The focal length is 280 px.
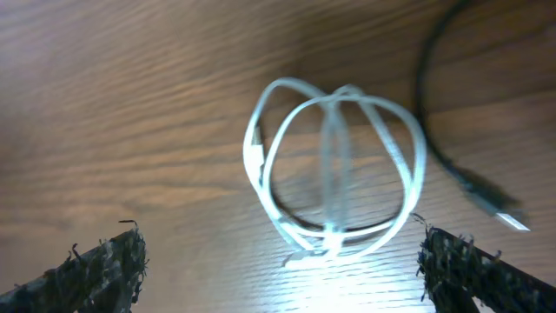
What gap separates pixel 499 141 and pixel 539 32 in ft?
0.201

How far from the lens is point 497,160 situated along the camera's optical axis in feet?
0.523

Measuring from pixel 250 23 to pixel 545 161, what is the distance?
198 mm

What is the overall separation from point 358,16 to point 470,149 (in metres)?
0.106

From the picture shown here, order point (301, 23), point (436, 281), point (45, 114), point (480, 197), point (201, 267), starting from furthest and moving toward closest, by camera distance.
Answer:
point (45, 114), point (201, 267), point (301, 23), point (480, 197), point (436, 281)

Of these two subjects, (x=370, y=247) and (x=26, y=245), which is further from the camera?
(x=26, y=245)

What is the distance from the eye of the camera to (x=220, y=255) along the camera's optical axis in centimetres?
21.1

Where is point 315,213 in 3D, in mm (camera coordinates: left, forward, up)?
(-27, 190, -39)

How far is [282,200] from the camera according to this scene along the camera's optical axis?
196 millimetres

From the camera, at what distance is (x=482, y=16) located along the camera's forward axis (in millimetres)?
160

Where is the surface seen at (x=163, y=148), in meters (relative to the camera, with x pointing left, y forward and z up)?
(0.089, 0.223, 0.006)

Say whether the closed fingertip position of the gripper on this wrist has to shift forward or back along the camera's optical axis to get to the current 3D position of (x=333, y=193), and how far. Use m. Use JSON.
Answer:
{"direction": "forward", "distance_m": 0.092}

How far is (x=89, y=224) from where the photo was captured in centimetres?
24.7

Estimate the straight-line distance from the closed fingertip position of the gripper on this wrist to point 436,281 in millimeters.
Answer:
49

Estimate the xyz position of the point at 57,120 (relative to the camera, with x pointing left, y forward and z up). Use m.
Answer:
(0.200, 0.256, 0.032)

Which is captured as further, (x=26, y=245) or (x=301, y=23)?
(x=26, y=245)

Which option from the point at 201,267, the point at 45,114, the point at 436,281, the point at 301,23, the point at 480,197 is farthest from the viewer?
the point at 45,114

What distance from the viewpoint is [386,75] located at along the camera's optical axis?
0.175 meters

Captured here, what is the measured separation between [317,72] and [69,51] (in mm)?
226

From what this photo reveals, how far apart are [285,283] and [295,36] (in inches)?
6.73

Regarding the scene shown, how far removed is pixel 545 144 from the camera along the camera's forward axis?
15.3 cm

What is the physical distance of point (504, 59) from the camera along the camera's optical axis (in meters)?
0.157

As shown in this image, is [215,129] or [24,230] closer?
[215,129]

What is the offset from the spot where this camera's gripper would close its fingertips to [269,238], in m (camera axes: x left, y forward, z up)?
(0.004, 0.105, -0.024)

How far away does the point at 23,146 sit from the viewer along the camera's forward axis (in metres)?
0.270

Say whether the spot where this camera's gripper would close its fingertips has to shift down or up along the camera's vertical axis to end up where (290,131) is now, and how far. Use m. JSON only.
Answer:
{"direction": "up", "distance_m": 0.051}
